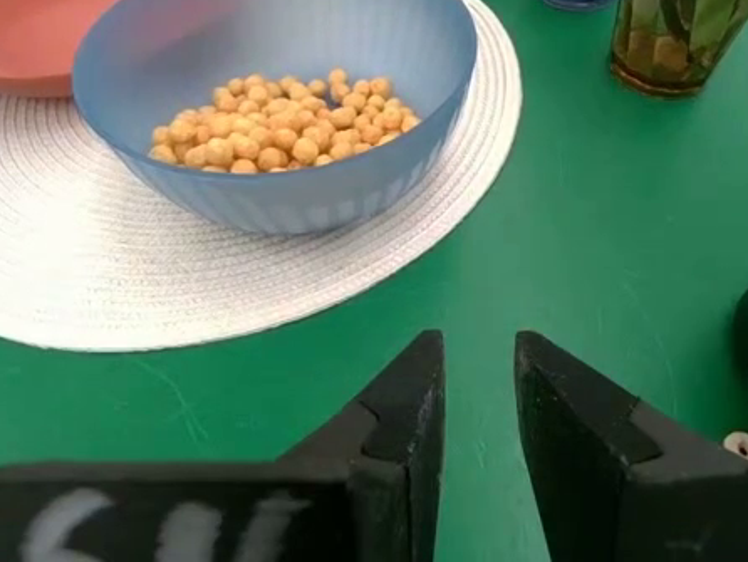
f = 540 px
Estimate the camera's range to the round white woven disc. Answer: Around 0.255 metres.
From the wrist camera view, is the bowl at pixel (275, 17) on the gripper's left side? Write 1 for yes and 0 for no. Answer: 1
Determine whether the round white woven disc is positioned to the right of the gripper in the frame. Write 1 for yes and 0 for no. Answer: 0
Ignoring left-right and up-down, how far ahead of the fingers along the tool axis is the bowl at pixel (275, 17)? Answer: Around 0.234 metres.
